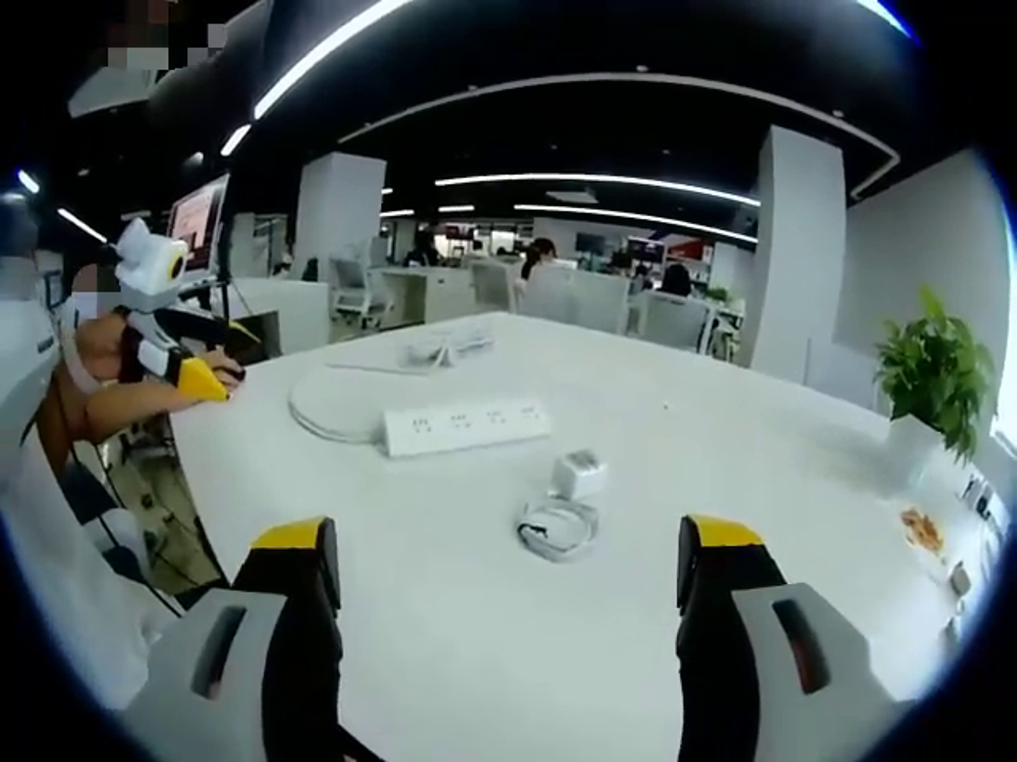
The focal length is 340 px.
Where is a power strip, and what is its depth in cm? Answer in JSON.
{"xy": [467, 427], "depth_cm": 38.5}
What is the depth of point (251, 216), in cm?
402.5
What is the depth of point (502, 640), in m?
0.166
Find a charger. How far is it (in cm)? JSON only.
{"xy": [577, 472], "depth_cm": 29.9}
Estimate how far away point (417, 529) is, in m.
0.254
